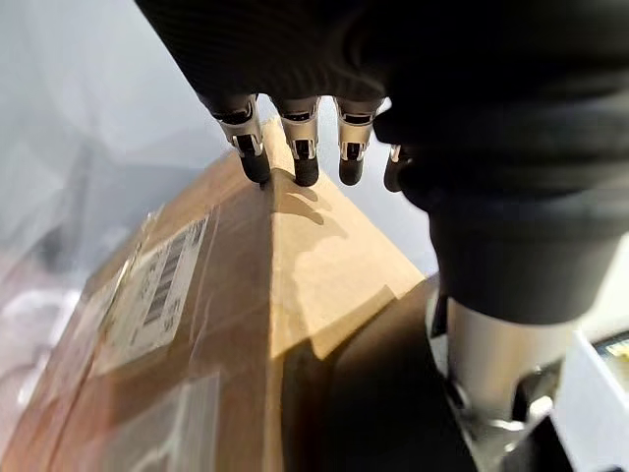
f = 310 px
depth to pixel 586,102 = 44 mm
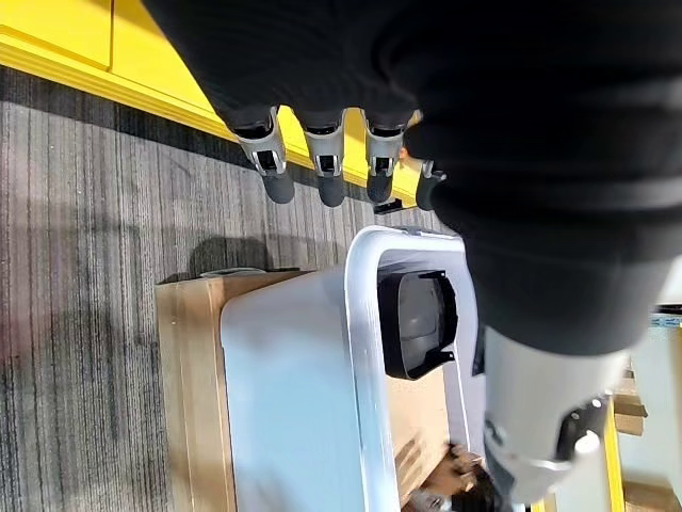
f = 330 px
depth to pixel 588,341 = 62 mm
